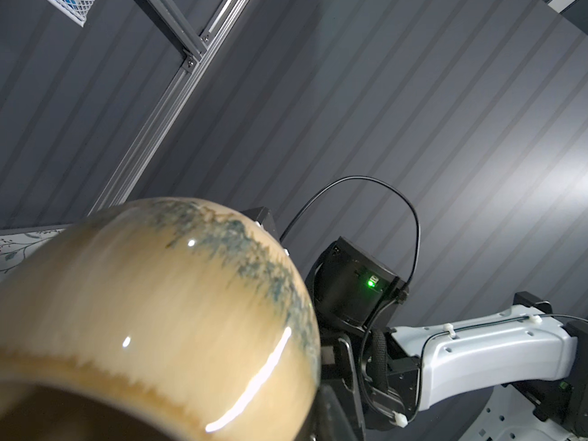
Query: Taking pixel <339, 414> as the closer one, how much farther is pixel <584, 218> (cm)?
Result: Around 57.6 cm deeper.
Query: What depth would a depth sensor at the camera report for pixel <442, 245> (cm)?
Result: It's about 68.1 cm away.
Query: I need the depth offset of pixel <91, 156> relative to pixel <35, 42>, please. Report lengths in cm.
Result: Roughly 20.9 cm farther from the camera.
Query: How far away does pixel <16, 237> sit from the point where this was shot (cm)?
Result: Somewhere near 50.4 cm.
